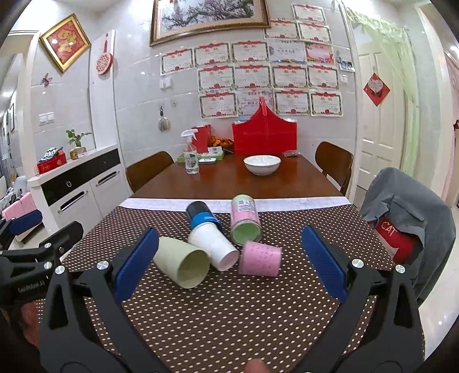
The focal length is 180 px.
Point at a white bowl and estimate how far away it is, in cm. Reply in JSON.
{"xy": [258, 169], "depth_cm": 75.1}
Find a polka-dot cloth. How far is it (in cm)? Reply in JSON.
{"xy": [235, 319], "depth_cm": 21.2}
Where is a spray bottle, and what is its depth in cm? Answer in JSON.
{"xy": [192, 162], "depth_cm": 86.5}
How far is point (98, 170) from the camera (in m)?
1.17
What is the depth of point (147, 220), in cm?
49.9
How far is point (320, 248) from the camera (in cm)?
8.3
